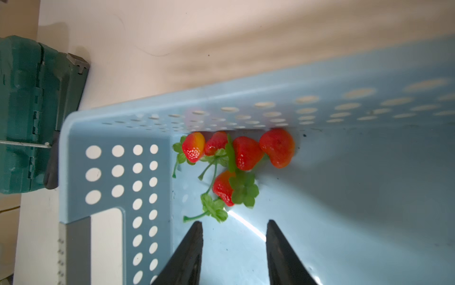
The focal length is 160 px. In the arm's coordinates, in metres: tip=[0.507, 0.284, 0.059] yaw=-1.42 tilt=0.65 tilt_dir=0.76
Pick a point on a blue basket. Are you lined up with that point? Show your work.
Blue basket: pixel (118, 173)
Going straight down, the gripper lands at: (249, 208)
Error right in the picture ≈ -0.097 m
Error up in the picture ≈ 0.028 m
Picture right, in the arm's axes = (cos(yaw), sin(yaw)) = (cos(-1.42), sin(-1.42)) = (0.150, -0.989)
Picture up, in the arm's axes = (-sin(yaw), cos(yaw)) = (0.989, 0.150)
Move = error right × picture right + error up × picture up = -0.097 × (0.150, -0.989) + 0.028 × (0.989, 0.150) = (0.013, 0.100) m
New position = tip + move = (0.507, 0.284) + (0.013, 0.100) = (0.520, 0.384) m
Length of the move = √(0.013² + 0.100²) = 0.101 m
Lined up (within 0.02 m)? 0.101 ≥ 0.02, so no
